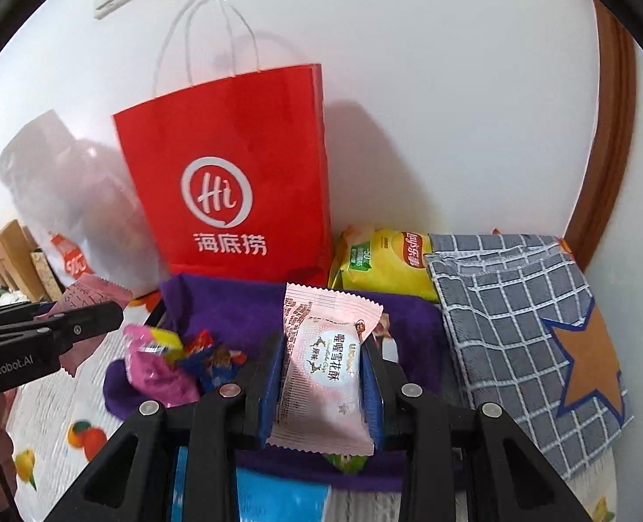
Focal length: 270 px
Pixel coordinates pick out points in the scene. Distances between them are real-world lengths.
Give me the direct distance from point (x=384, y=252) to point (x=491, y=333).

about 16.7cm

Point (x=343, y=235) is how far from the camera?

about 37.9cm

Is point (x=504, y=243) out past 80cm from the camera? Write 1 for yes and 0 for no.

0

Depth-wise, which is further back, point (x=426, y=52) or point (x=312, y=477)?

point (x=426, y=52)

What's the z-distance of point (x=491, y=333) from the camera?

about 24.9cm

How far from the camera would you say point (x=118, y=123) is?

about 20.2cm

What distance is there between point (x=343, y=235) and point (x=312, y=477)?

about 30.0cm

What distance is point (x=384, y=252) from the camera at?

about 34.1cm

